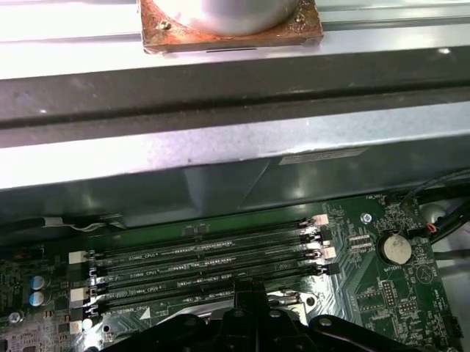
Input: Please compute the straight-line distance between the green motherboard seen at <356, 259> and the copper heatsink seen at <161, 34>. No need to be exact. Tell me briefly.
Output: Approximately 230 mm.
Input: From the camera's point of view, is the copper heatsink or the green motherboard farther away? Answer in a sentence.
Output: It's the copper heatsink.
